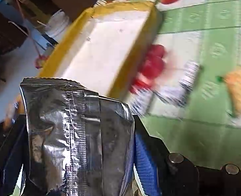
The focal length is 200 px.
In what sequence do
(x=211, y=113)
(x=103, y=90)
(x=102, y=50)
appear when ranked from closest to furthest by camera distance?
(x=211, y=113) < (x=103, y=90) < (x=102, y=50)

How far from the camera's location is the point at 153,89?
27.4 cm

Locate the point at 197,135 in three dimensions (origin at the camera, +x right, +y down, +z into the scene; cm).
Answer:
(8.4, 4.2, 20.6)

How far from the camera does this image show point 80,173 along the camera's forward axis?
9.3cm

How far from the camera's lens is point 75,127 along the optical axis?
0.10 metres

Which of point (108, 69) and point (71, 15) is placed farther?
point (71, 15)

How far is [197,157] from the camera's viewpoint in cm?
19.5

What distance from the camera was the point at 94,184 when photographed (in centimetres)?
9.3

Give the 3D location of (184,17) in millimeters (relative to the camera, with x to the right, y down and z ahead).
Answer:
(110, -124, 303)

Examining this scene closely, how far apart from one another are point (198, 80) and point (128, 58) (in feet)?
0.33

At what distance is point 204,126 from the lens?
0.21 m

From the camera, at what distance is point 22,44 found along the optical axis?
137.32 inches

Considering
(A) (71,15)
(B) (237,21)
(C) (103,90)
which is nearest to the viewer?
(B) (237,21)

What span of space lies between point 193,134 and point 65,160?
0.16 meters

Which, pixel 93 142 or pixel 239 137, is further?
pixel 239 137

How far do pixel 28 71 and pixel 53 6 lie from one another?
1023mm

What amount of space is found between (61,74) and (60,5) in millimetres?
1509

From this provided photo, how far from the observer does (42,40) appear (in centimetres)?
255.8

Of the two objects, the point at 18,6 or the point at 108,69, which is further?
the point at 18,6

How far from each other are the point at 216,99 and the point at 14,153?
206 millimetres

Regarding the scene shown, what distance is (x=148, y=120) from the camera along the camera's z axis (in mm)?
253

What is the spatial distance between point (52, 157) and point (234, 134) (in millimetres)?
174

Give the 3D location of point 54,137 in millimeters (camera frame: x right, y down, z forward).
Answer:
(-32, 20, 96)
